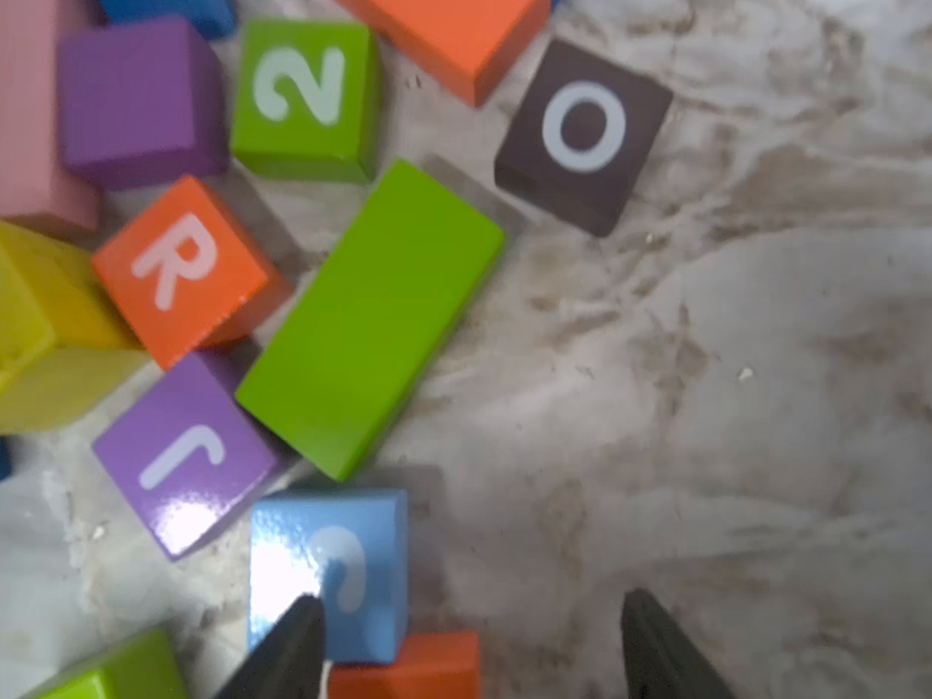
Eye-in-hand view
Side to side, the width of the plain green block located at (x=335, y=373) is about 29 mm.
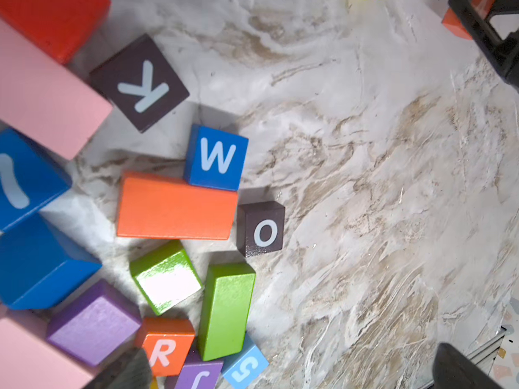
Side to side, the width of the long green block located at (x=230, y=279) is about 31 mm.
